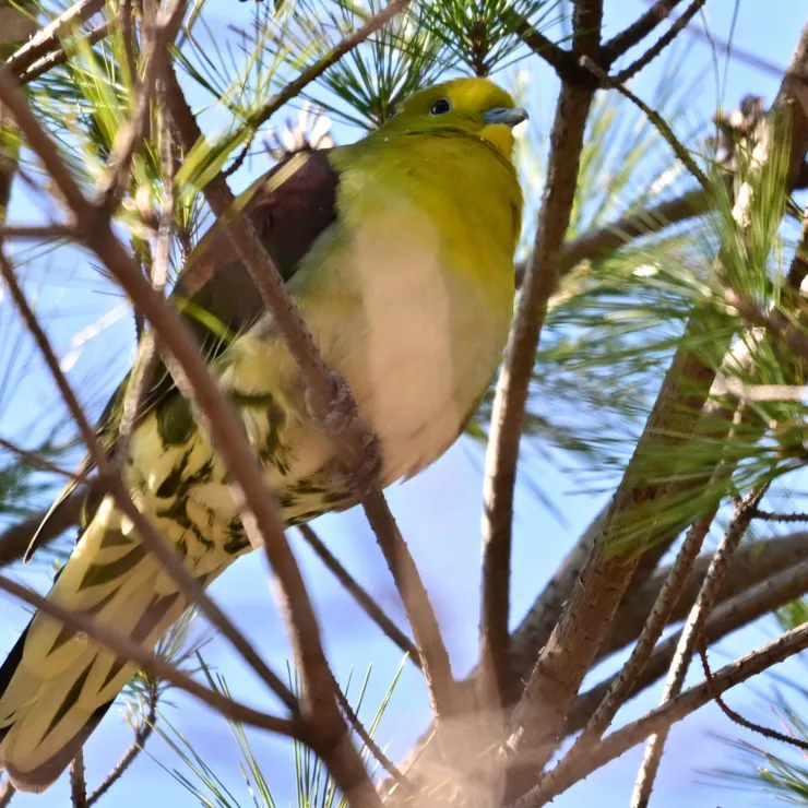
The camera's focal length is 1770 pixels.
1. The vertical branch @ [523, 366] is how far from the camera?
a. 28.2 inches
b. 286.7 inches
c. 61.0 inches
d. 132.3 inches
a. 28.2 inches
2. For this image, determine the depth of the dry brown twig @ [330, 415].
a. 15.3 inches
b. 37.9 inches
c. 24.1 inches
c. 24.1 inches
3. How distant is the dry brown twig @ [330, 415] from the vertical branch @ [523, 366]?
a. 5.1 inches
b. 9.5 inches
a. 5.1 inches
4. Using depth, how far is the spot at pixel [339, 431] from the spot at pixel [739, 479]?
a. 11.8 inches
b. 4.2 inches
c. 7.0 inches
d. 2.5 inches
c. 7.0 inches
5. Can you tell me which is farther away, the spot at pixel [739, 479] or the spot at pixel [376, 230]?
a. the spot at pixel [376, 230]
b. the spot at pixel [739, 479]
a. the spot at pixel [376, 230]
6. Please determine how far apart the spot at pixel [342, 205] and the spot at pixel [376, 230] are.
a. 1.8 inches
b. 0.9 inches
b. 0.9 inches
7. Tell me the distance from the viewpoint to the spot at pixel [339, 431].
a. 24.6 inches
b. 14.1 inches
a. 24.6 inches
